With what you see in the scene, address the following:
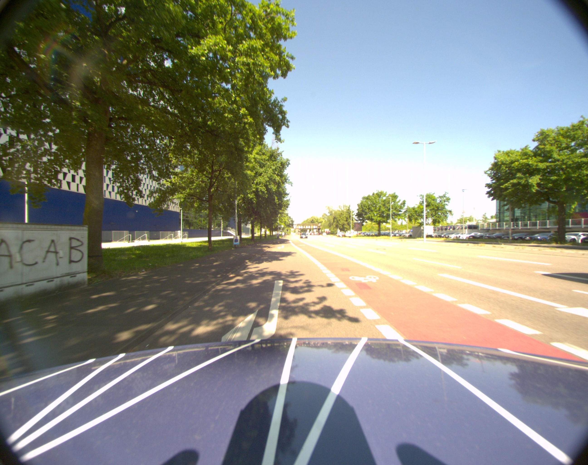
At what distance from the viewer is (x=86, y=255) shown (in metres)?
5.71

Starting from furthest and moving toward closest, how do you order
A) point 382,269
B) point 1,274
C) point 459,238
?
1. point 459,238
2. point 382,269
3. point 1,274

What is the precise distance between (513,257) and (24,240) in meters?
18.3

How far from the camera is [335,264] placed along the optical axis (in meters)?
10.4

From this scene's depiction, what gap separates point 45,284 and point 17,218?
18.6 m

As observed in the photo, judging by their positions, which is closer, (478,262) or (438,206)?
(478,262)

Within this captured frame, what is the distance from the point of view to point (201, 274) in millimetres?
8101

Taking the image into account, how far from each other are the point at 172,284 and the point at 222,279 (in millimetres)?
1534

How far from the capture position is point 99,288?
18.8 ft

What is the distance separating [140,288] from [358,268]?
7.88 m

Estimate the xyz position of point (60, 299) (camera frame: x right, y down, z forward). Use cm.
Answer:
(-542, 149, 476)

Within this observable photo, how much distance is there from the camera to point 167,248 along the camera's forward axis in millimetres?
16998

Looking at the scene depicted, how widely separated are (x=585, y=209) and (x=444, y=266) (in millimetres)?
23571

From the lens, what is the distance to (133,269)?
26.6 ft

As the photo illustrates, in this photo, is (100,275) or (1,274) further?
(100,275)

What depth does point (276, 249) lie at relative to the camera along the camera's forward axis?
21482mm

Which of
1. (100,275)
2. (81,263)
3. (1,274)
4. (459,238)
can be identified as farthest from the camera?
(459,238)

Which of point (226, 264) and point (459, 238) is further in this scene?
point (459, 238)

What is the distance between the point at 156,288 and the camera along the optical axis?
236 inches

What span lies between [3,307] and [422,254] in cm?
1689

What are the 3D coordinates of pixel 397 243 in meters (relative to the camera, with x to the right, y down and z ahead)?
(11.48, 1.01, 23.16)

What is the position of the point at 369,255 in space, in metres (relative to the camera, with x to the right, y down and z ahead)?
(4.95, 1.37, 13.76)

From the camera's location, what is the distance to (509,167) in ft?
70.0
